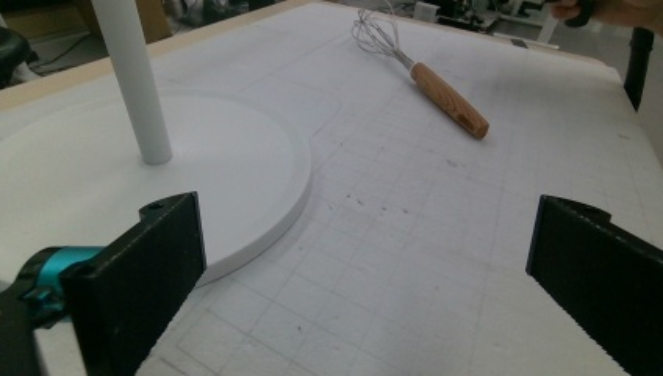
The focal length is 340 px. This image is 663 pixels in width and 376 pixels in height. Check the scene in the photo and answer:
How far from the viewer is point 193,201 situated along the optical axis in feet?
0.29

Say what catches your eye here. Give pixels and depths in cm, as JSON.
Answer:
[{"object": "whisk", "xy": [437, 83], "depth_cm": 35.1}]

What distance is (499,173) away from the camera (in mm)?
273

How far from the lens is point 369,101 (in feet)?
1.18

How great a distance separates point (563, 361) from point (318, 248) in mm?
130

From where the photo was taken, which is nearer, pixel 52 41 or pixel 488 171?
pixel 488 171

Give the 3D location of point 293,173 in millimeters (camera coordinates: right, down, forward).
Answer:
(-26, -10, 232)

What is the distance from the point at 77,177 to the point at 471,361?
242mm

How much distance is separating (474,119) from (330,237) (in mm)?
189

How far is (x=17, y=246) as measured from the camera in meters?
0.16

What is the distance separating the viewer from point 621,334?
0.225ft

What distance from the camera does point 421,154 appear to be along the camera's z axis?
28.5 centimetres

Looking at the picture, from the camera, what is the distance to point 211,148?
246mm

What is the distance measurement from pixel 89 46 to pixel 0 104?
2.48 meters

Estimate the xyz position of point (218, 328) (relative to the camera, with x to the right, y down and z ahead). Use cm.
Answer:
(-5.2, 6.3, 15.4)

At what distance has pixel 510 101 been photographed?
0.39m

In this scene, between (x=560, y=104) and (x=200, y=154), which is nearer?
(x=200, y=154)

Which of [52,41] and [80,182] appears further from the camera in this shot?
[52,41]
